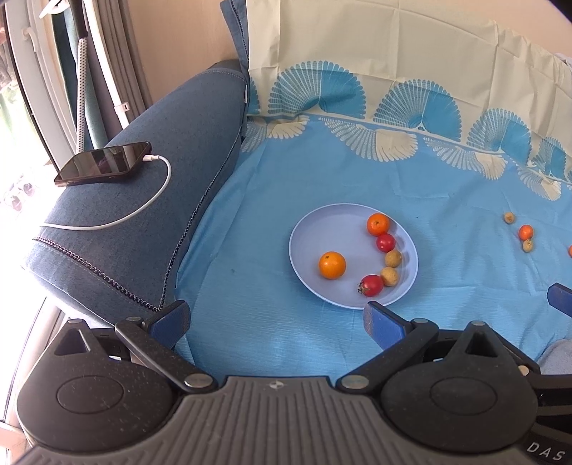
What's the distance to the surface at (132,39) from the camera position?

64.9 centimetres

From the camera's viewpoint, is the surface at (398,252) closer in than the surface at (385,428)? True or false?

false

What's the depth to the surface at (299,159)?

53.9 centimetres

Determine whether the surface at (491,214) is located at a distance greater than 20 centimetres from the camera. True or false?

true

In this picture, how far from the camera is the surface at (142,116)?

41.3 centimetres

